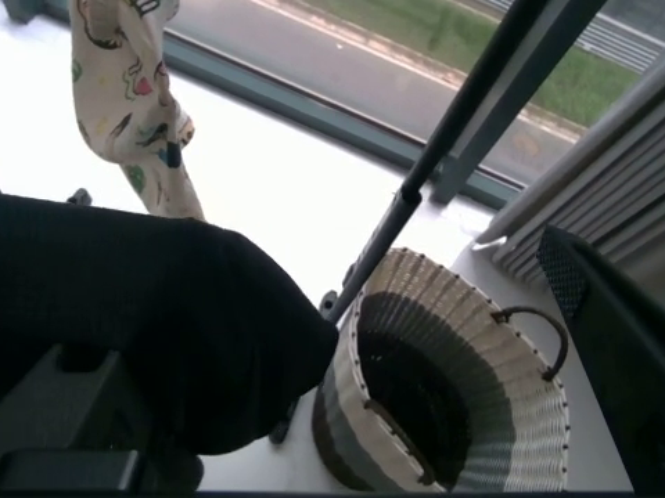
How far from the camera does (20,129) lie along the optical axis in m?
1.253

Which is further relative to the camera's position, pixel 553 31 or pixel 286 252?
pixel 286 252

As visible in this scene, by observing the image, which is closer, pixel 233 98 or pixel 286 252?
pixel 286 252

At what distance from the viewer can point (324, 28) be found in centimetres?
131.2

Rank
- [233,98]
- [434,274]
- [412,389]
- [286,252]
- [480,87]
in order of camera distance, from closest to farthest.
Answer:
[480,87] < [434,274] < [412,389] < [286,252] < [233,98]

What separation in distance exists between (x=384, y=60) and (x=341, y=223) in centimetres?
49.8

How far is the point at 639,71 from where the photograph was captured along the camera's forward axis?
1010mm

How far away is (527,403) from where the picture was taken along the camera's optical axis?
0.828 m

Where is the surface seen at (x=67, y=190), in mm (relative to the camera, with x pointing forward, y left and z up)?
(1207, 716, 159)

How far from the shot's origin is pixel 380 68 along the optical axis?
1.352 meters

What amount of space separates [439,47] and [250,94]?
62.3 centimetres

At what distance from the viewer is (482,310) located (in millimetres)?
839

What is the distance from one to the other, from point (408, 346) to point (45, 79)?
52.18 inches

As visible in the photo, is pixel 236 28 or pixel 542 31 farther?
pixel 236 28

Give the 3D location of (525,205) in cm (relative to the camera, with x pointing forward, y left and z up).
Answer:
(124.6, -53.7, 12.1)

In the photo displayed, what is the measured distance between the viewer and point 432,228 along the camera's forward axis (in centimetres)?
143.8

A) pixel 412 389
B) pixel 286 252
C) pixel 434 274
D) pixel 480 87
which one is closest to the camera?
pixel 480 87

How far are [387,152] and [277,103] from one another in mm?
395

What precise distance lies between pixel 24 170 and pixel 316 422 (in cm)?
101.4

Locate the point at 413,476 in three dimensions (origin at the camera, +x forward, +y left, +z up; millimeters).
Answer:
(656, -119, -335)

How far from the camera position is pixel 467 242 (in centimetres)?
144.1

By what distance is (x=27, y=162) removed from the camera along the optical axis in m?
1.211

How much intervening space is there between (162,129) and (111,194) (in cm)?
99.9
